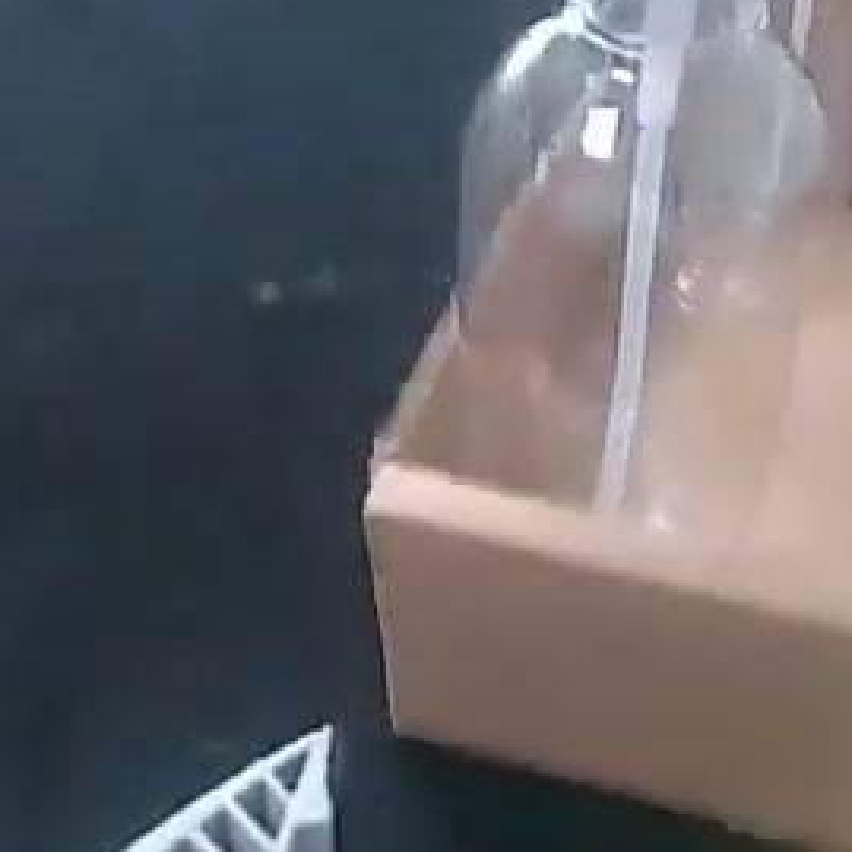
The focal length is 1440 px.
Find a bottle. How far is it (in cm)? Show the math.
Pixel: (647, 134)
Edges: (463, 165), (814, 181)
Apparent size = √((814 − 463)² + (181 − 165)²) = 351 px
True size ≈ 4.1 cm
Depth = focal length × true size ÷ apparent size = 1440 × 4.1 ÷ 351 = 16.8 cm
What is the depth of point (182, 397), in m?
0.267
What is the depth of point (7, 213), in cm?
30.5
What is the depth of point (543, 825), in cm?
20.9
